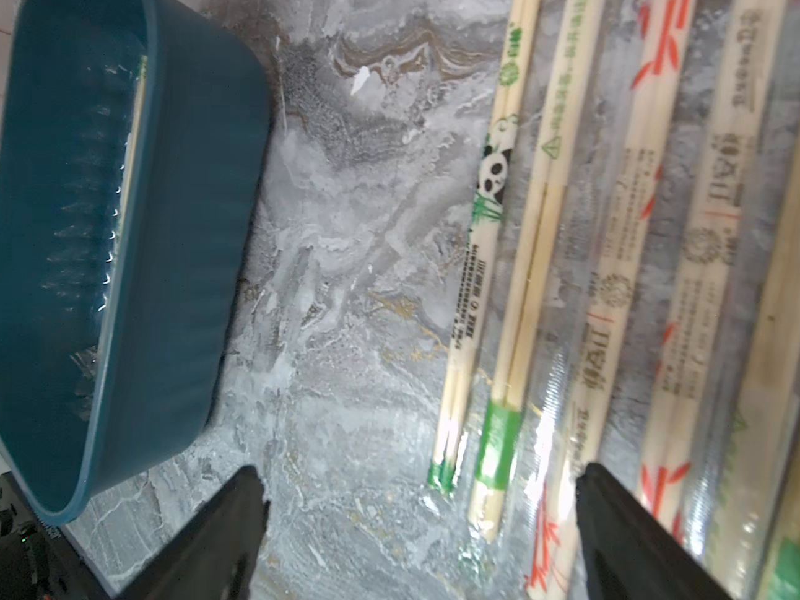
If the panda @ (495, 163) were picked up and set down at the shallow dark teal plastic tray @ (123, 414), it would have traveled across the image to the left.
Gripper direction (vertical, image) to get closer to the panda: up.
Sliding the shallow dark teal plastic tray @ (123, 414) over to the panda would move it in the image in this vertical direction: up.
